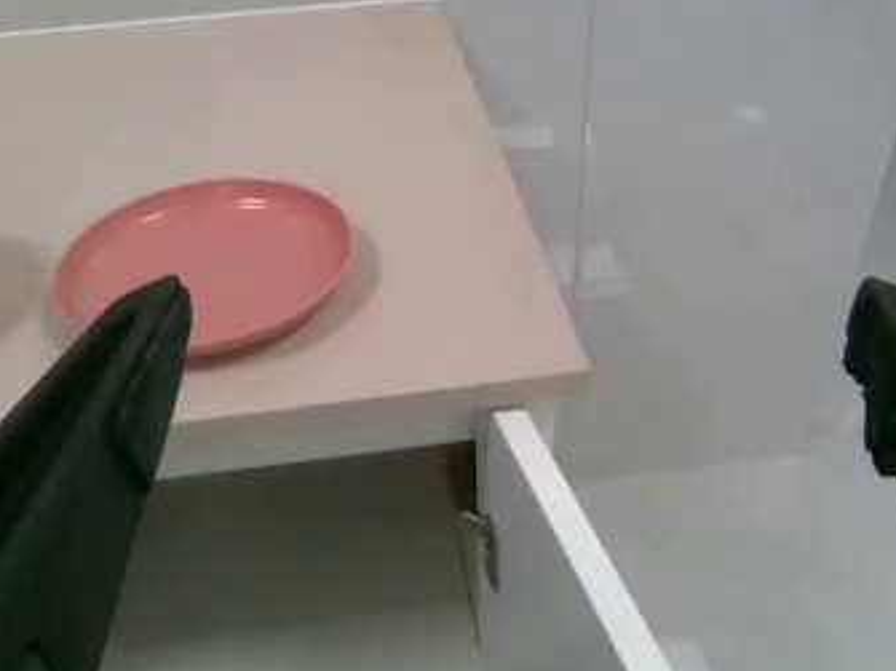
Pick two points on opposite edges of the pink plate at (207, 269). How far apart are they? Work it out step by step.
Physical size ≈ 16.7 cm
Edges: (58, 300), (351, 241)
Size in the image = √((351 - 58)² + (300 - 241)²) = 299 px
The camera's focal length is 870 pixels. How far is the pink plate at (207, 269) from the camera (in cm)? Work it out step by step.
Depth = focal length · physical size / size in the image = 870 · 16.7 / 299 = 48.6 cm
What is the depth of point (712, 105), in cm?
104.6
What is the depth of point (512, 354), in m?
0.455
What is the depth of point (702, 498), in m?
1.261
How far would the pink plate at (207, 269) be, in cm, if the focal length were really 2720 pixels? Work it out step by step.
Depth = focal length · physical size / size in the image = 2720 · 16.7 / 299 = 151.9 cm
